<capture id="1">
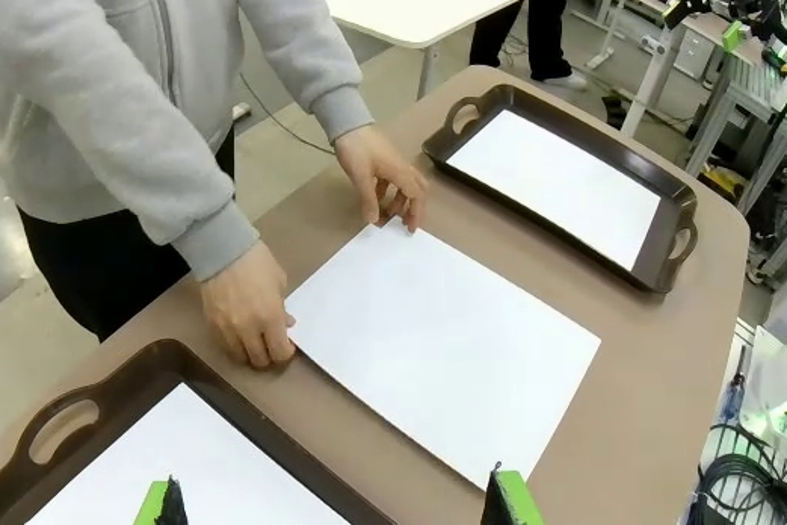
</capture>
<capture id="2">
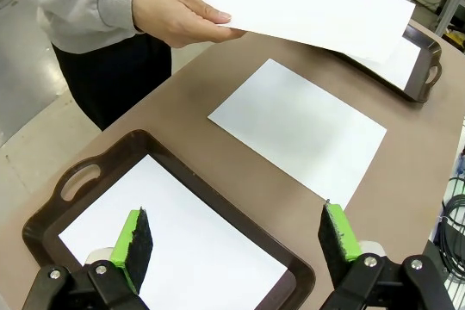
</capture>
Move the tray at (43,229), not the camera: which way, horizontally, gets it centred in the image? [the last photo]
right
